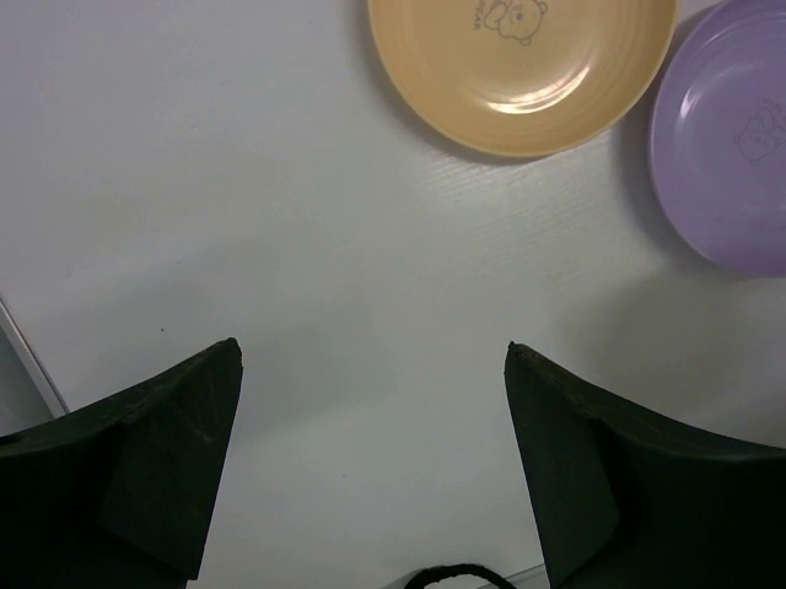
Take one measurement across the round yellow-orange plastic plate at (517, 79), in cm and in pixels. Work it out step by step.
Physical size ≈ 17.0 cm
Edge pixels: (392, 78), (652, 78)
Size in the image = 652 - 392 = 260 px
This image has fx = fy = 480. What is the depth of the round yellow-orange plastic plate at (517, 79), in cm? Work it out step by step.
Distance = focal length * physical size / size in the image = 480 * 17.0 / 260 = 31.4 cm
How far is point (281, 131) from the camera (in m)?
0.328
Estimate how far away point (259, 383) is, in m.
0.360
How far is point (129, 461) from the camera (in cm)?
8.5
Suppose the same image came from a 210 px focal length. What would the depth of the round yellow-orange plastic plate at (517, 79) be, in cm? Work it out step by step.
Distance = focal length * physical size / size in the image = 210 * 17.0 / 260 = 13.7 cm
